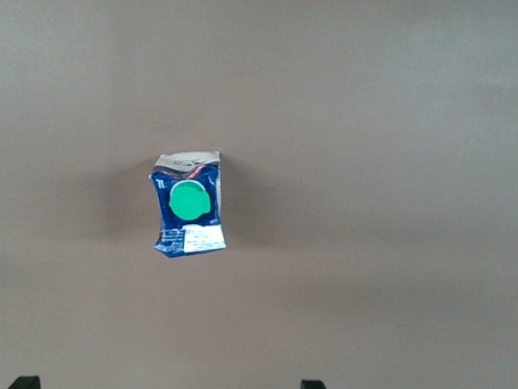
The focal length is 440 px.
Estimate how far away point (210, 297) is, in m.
0.606
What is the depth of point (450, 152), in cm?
55.5
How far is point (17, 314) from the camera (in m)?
0.613
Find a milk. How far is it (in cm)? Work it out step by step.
Location: (188, 206)
Opposite edges: (160, 205), (221, 201)
Size in the image = √((221 - 160)² + (205 - 201)²) = 61 px
True size ≈ 5.3 cm
Distance from the camera = focal length × true size / size in the image = 440 × 5.3 / 61 = 38.2 cm
